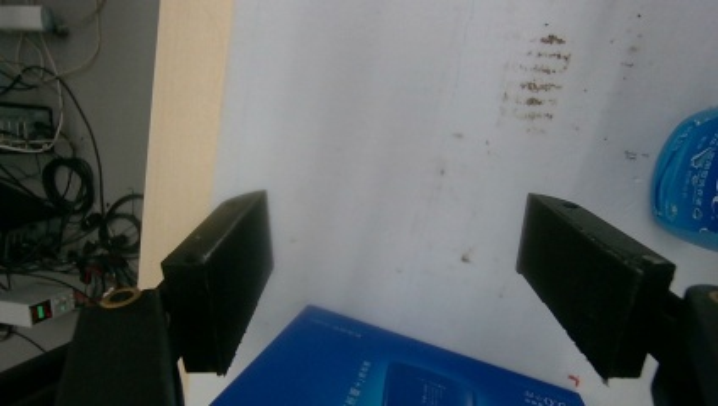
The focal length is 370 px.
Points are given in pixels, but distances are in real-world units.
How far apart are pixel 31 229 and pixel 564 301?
1570 millimetres

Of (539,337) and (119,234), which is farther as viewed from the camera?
(119,234)

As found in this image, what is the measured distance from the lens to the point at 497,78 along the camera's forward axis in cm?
28.1

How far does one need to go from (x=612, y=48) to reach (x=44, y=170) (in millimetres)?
1592

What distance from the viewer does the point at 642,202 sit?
0.272 meters

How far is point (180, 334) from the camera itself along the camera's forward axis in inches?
2.90

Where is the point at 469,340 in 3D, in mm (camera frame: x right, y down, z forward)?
(96, 120, 319)

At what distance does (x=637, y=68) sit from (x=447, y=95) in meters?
0.132

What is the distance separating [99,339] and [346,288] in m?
0.287

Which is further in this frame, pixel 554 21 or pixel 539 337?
pixel 539 337

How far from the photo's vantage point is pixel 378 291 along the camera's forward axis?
1.089ft

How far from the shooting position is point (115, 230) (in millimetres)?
1192

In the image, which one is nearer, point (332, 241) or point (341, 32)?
point (341, 32)

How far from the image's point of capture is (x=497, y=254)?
303 millimetres

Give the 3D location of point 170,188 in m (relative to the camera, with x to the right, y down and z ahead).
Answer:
(-0.201, -0.016, 0.389)

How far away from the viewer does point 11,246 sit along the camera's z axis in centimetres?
115.3

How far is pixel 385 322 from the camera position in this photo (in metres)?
0.335
